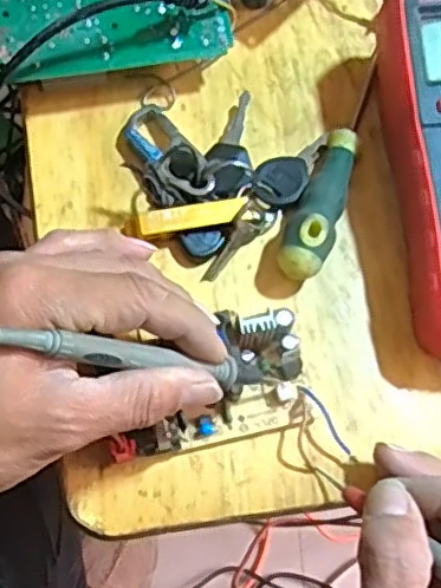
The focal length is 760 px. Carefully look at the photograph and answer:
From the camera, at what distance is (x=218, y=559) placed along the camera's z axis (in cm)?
84.6

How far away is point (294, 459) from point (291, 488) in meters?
0.013

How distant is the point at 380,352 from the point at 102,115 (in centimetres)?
19.2

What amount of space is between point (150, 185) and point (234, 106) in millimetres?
79

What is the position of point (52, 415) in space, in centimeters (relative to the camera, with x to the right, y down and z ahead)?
(-6.0, 4.3, 26.5)

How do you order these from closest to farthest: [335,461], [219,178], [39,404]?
[39,404] → [335,461] → [219,178]

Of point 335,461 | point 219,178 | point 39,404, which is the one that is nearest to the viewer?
point 39,404

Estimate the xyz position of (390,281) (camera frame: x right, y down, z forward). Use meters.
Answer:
(0.085, -0.006, 0.386)

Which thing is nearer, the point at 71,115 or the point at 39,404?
the point at 39,404

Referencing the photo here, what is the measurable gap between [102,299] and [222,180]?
0.137m

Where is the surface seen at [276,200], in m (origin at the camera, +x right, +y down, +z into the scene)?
(0.028, -0.048, 0.391)

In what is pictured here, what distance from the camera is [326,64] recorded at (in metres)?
0.427

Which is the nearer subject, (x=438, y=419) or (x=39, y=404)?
(x=39, y=404)

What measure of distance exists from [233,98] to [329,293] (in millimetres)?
121

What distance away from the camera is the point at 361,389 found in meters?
0.367

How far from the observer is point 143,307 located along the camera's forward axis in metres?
0.281

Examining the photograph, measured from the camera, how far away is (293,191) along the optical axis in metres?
0.391

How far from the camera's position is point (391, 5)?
381mm

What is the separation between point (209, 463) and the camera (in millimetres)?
349

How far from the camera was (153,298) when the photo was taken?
283 mm

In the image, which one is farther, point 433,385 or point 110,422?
point 433,385

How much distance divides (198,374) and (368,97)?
0.200 m

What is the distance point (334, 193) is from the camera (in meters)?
0.376
